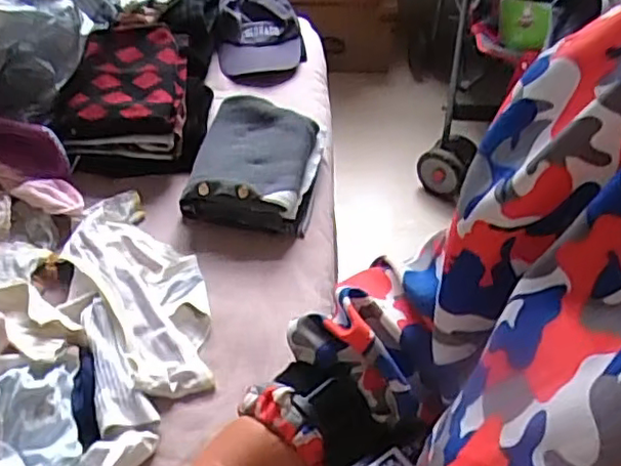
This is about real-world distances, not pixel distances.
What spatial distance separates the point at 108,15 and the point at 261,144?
1.134 ft

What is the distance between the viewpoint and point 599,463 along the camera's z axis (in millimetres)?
207

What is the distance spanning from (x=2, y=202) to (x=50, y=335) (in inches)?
10.85

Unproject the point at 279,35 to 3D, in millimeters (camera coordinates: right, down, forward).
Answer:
(-63, -374, 1222)

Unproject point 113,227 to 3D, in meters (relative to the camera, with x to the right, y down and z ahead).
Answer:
(-0.310, -0.008, 0.977)

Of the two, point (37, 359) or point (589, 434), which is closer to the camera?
point (589, 434)

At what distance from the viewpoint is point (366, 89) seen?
1.887 m

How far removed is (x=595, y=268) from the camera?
0.787ft

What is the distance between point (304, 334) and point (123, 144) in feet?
2.422

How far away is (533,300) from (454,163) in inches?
57.29

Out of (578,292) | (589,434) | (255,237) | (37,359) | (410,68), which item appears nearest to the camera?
(589,434)

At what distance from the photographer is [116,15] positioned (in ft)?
3.580

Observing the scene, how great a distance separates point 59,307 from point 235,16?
653 mm

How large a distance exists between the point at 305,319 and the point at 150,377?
0.484 metres

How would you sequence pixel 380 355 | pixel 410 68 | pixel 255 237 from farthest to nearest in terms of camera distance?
pixel 410 68 → pixel 255 237 → pixel 380 355

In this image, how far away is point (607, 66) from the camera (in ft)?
0.876

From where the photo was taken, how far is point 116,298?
88.9 centimetres

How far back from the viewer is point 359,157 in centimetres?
194.1

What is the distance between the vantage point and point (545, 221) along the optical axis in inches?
10.93

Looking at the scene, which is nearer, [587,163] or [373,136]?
[587,163]

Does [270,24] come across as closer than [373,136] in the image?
Yes

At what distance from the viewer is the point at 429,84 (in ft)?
6.411

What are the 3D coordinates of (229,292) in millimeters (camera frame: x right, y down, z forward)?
(-125, 90, 952)
